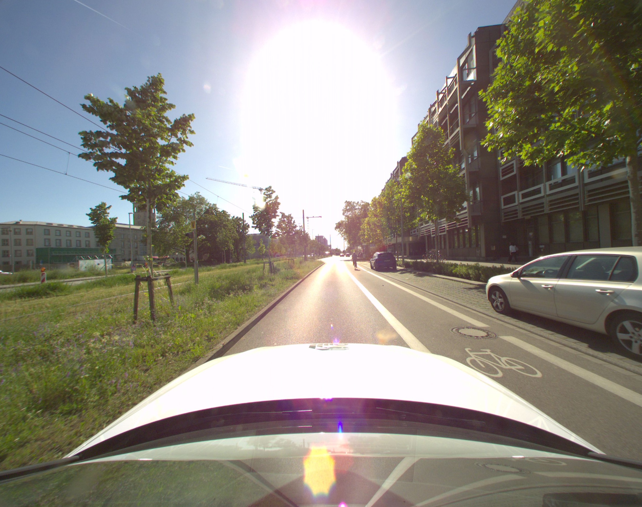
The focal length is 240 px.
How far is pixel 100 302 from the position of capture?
8900 mm

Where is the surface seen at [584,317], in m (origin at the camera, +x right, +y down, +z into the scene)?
(4.16, 1.03, 3.86)

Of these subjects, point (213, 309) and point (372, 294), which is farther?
point (372, 294)

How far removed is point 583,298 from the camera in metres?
3.85

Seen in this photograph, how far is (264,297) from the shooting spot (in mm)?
8428

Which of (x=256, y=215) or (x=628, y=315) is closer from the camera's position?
(x=628, y=315)

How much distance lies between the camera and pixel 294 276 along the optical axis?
48.6 ft

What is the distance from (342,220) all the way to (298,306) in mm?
68437

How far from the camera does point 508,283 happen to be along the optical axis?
5.45 m

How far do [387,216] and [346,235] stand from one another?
45032 millimetres

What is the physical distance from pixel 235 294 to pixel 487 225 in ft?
71.9

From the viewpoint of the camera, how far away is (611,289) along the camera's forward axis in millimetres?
3496

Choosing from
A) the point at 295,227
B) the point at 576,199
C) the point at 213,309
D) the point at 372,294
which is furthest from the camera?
the point at 295,227

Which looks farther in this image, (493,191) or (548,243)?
(493,191)

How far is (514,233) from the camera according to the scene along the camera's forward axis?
21042mm

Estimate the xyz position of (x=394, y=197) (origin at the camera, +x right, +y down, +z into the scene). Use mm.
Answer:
(5106, -3948, 17775)

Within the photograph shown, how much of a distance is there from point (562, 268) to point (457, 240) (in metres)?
24.8

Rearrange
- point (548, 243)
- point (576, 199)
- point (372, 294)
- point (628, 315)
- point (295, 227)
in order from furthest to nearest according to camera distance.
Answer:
point (295, 227) → point (548, 243) → point (576, 199) → point (372, 294) → point (628, 315)

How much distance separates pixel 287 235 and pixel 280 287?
1639cm

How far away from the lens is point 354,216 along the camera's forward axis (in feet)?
248

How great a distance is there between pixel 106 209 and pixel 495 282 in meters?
23.7

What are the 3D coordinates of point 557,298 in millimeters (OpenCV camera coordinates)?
(4154, 817, 4291)

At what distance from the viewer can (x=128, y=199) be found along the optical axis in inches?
233
